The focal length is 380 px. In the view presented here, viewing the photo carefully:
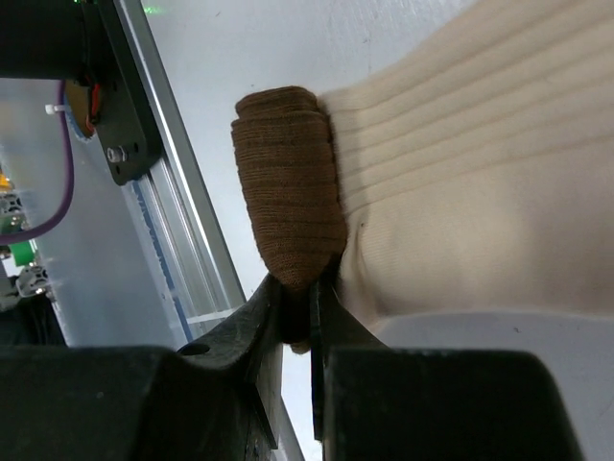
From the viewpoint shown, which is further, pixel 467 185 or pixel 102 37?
pixel 102 37

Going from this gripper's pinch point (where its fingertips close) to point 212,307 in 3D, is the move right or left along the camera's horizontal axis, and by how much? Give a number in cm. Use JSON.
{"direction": "left", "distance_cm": 5.9}

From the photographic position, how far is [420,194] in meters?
0.12

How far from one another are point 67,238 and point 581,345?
1.632 ft

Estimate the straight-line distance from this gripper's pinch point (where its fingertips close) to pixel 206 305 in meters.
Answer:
0.12

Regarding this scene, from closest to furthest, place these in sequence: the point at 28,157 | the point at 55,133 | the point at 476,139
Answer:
1. the point at 476,139
2. the point at 55,133
3. the point at 28,157

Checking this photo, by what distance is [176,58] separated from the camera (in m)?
0.20

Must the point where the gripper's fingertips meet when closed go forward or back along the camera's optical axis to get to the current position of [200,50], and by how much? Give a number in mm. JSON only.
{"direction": "forward", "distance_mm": 35}

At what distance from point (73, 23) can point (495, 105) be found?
0.801 feet

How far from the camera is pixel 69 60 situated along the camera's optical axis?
23.1cm

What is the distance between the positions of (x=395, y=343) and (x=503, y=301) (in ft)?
0.17

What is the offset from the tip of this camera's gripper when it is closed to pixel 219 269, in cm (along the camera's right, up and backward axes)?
(-5.1, -0.6, -7.4)

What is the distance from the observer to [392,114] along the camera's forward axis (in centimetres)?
12.0

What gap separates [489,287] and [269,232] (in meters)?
0.07

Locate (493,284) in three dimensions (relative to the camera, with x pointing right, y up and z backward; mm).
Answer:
(50, -16, -106)

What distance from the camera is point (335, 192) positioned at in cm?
13.3

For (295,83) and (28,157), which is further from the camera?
(28,157)

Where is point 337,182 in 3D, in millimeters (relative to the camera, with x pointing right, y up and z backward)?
(8, 16, -136)

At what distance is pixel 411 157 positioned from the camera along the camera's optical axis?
0.12 metres

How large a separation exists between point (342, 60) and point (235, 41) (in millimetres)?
61

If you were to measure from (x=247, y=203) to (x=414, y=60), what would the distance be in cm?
7.2

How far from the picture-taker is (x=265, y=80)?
159mm

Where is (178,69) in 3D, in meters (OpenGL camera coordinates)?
(-0.073, 0.085, -0.201)

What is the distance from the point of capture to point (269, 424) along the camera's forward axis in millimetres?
63

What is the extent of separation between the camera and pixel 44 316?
80.0 cm

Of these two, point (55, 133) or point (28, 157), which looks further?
point (28, 157)

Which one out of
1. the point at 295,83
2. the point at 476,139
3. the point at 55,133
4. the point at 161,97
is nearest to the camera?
the point at 476,139
